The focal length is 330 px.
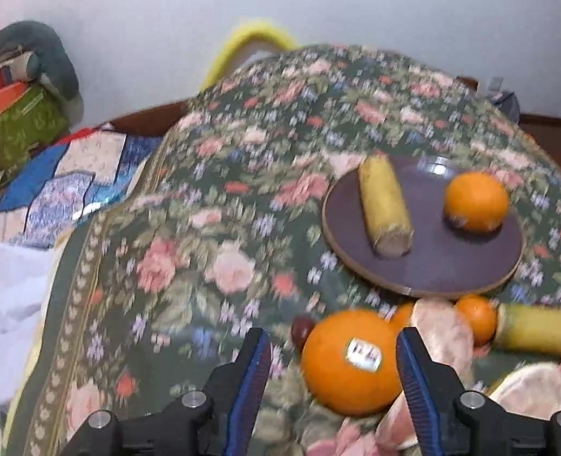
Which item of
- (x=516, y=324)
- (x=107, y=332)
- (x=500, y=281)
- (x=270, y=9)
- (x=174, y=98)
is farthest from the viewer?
(x=174, y=98)

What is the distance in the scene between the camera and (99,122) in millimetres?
1449

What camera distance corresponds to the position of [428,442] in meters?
0.063

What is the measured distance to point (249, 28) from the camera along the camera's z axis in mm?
1237

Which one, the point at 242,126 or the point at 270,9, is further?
the point at 270,9

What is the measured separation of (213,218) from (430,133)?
1.094ft

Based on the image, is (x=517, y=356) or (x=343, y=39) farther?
(x=343, y=39)

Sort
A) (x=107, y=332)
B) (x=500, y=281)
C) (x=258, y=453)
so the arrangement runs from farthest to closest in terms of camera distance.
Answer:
1. (x=107, y=332)
2. (x=500, y=281)
3. (x=258, y=453)

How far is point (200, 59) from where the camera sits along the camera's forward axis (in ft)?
4.306

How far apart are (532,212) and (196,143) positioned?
0.489 meters

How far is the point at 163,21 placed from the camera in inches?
45.86

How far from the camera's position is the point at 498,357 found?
0.618ft

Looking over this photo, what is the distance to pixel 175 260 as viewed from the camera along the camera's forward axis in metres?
0.272

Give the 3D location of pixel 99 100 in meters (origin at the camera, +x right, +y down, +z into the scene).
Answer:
(-0.905, -0.622, 1.367)

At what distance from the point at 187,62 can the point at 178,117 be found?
2.106 ft

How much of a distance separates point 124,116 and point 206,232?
76.2 centimetres

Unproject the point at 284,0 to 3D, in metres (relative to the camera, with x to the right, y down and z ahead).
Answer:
(-0.024, -0.951, 1.156)

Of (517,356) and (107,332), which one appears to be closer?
(517,356)

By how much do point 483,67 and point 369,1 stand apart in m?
0.716

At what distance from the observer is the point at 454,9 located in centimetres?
114.7

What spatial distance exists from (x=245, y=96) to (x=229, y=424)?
0.598 meters

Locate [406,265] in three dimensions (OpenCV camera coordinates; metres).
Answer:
(0.104, 0.031, 0.261)

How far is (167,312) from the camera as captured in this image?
23.6cm
